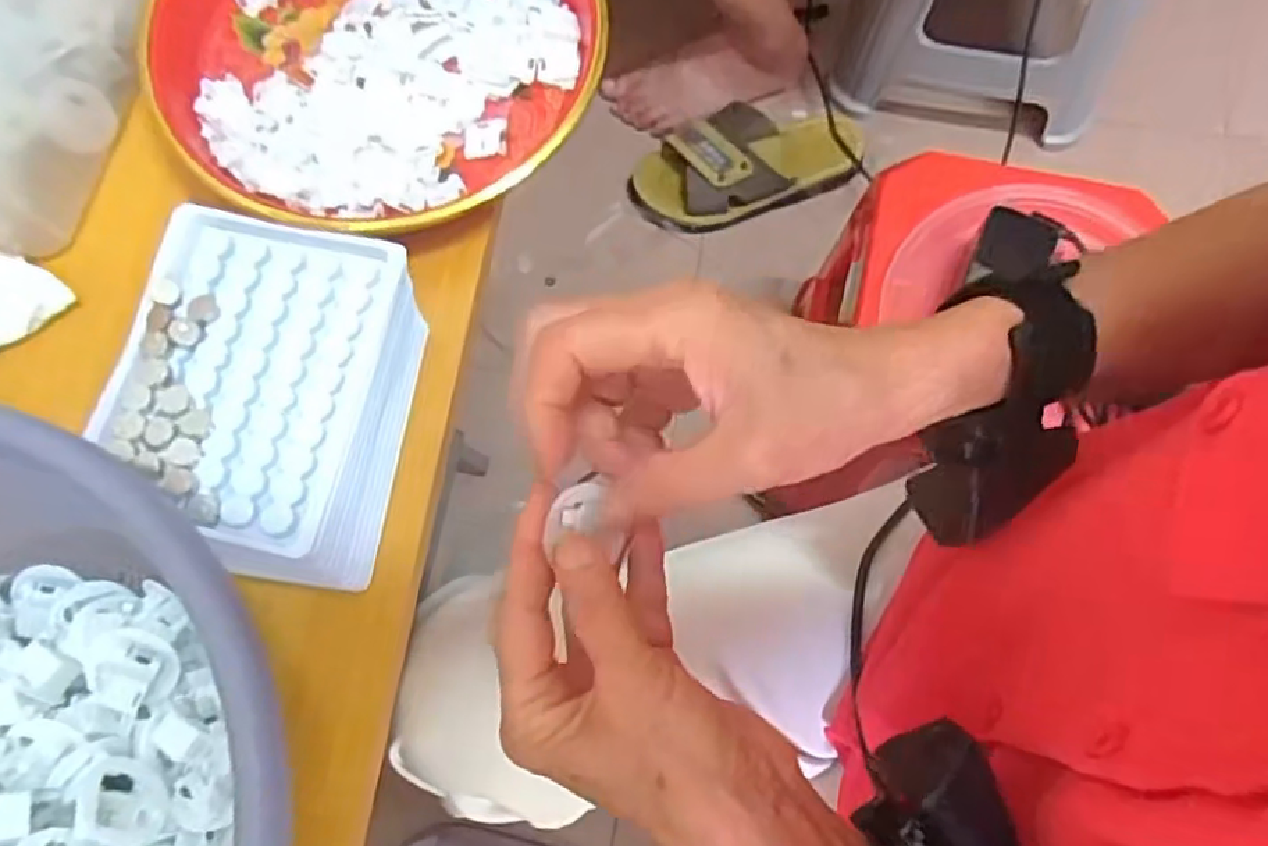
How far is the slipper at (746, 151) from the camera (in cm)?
96.2
